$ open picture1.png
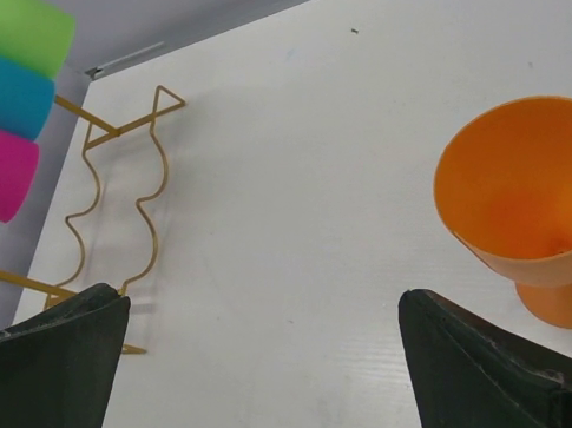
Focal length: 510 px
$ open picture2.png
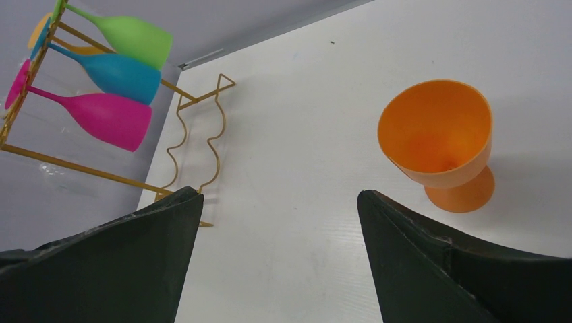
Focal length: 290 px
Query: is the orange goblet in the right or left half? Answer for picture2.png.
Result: right
